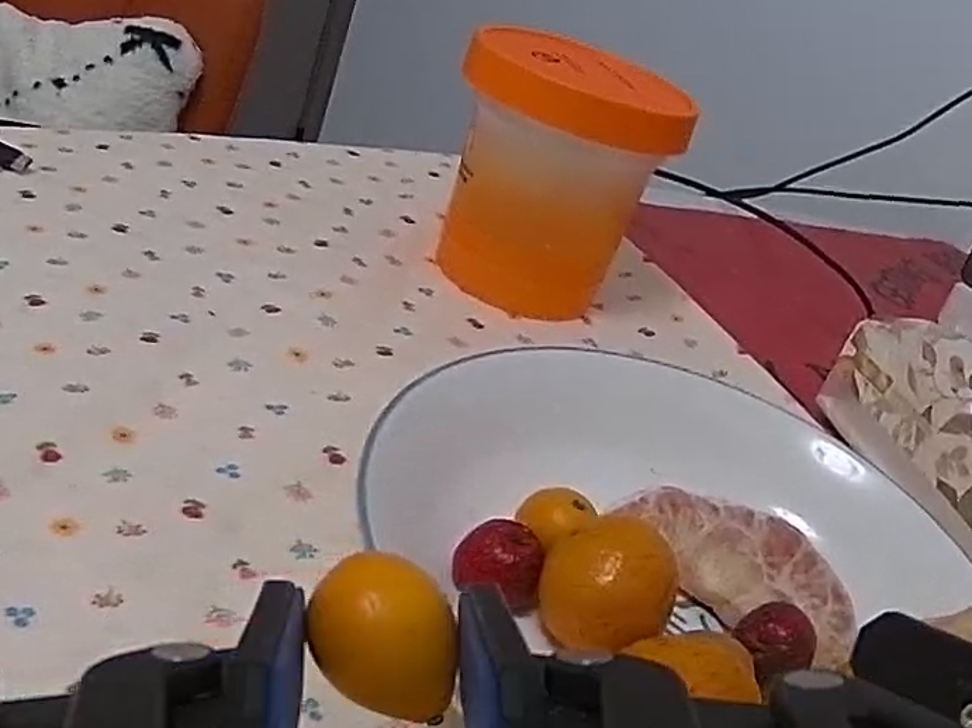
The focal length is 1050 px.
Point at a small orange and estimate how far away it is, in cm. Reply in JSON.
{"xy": [611, 579], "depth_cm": 25.5}
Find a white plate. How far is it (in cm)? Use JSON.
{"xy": [494, 427], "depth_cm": 32.1}
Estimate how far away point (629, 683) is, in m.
0.101
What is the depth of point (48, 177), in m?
0.448
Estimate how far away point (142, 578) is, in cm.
26.2
